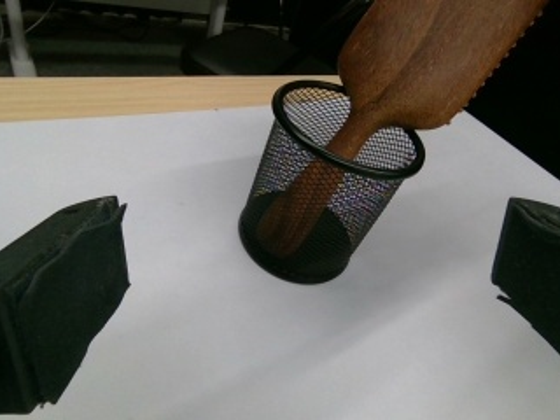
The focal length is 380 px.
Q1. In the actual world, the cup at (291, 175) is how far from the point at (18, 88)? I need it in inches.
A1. As the crow flies, the cup at (291, 175) to the point at (18, 88) is 11.3 inches.

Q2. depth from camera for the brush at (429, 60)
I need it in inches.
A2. The brush at (429, 60) is at a depth of 8.5 inches.

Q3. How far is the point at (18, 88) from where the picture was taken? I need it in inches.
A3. Along the camera's viewing axis, the point at (18, 88) is 13.2 inches out.

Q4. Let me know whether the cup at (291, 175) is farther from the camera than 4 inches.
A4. Yes.

